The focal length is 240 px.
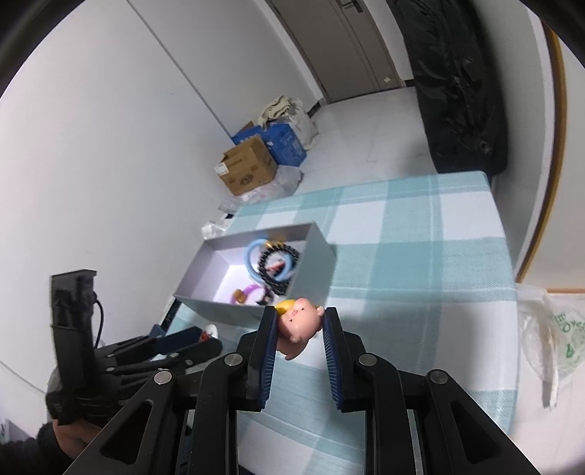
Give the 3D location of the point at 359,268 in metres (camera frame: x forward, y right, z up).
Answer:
(0.242, 0.070, -0.032)

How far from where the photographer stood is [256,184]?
4.046 feet

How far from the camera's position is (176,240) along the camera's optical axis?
109.0 cm

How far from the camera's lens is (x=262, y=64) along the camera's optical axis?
5.187ft

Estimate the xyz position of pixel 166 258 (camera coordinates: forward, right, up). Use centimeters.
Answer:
(104.3, -62.3, -9.3)

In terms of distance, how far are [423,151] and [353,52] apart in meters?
1.547

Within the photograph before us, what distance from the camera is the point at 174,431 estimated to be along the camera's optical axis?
47 mm

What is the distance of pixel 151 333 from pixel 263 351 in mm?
1100

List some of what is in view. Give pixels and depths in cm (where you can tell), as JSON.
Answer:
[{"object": "plastic bag", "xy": [556, 332]}, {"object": "pink pig charm", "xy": [301, 324], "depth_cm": 10.8}, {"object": "box", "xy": [314, 263], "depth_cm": 22.1}]

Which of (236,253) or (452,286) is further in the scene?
(236,253)

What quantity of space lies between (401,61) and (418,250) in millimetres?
2343

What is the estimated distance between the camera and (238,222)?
44.4cm

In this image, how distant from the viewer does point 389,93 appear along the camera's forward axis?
1.797 meters

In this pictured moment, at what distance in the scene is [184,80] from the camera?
3.438 ft

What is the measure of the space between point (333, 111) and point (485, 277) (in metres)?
2.273

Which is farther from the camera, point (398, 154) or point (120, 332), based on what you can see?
point (398, 154)

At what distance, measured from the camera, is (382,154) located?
1144mm

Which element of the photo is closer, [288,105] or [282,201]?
[282,201]
